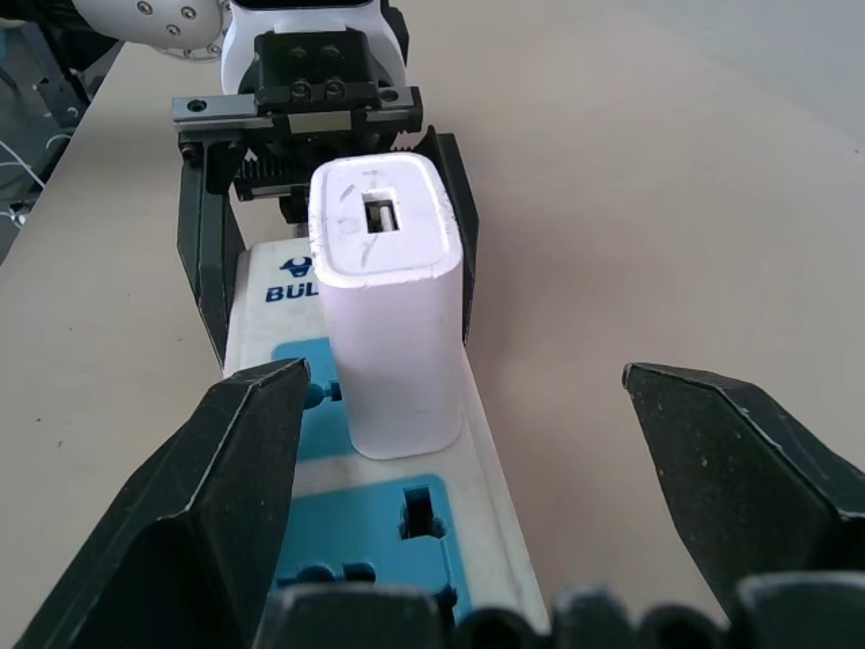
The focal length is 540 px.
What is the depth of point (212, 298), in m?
0.145
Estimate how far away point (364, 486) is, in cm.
10.3
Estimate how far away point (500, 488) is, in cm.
10.4
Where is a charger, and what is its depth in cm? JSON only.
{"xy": [393, 311], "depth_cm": 8.9}
